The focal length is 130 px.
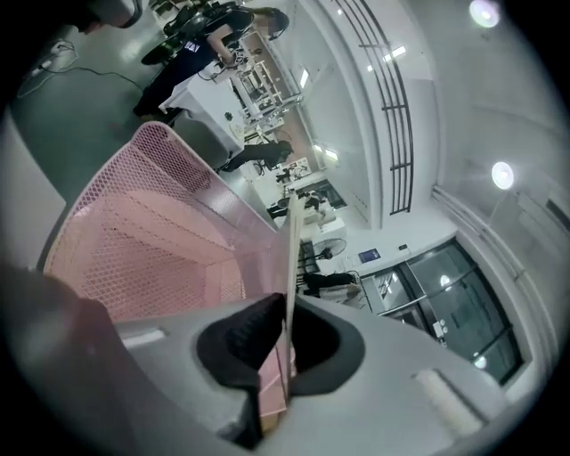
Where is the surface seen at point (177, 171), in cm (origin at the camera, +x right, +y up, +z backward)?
(-11.8, 6.1, -11.6)

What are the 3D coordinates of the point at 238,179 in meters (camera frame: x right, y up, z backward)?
(-0.999, 0.994, -2.600)

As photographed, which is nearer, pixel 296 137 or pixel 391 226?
pixel 391 226

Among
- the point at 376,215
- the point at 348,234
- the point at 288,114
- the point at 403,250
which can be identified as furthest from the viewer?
the point at 288,114

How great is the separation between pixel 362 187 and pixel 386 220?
1057 millimetres

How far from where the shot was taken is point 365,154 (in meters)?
2.151

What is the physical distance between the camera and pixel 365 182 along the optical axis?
265.6 centimetres

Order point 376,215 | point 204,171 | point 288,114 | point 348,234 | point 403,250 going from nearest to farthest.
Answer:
point 204,171, point 403,250, point 376,215, point 348,234, point 288,114

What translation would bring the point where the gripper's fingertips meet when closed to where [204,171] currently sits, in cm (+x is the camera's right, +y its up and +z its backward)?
(-8.3, 11.4, -2.1)

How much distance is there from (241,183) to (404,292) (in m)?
4.104

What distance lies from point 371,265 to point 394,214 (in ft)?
5.702

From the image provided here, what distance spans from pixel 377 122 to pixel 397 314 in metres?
3.495

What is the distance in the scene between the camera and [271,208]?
3.754 metres

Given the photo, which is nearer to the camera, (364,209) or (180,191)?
(180,191)

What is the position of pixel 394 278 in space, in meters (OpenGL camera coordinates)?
(2.309, -1.094, -2.332)

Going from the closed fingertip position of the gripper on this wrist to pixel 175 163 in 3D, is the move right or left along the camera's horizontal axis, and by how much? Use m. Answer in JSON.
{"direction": "left", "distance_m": 0.110}

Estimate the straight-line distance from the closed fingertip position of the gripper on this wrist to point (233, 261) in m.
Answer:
0.195

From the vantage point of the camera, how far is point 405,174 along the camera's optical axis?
2347 millimetres

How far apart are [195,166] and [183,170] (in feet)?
0.052

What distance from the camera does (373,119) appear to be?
171.0cm

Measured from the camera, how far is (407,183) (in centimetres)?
248.1

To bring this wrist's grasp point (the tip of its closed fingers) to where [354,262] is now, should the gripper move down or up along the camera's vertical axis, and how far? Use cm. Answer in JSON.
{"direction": "down", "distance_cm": 72.2}

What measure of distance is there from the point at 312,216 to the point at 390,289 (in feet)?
8.548

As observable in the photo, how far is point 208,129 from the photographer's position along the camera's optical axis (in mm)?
542

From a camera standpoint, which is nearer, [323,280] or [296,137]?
[323,280]

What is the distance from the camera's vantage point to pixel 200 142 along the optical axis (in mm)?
579

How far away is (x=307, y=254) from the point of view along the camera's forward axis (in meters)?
3.390
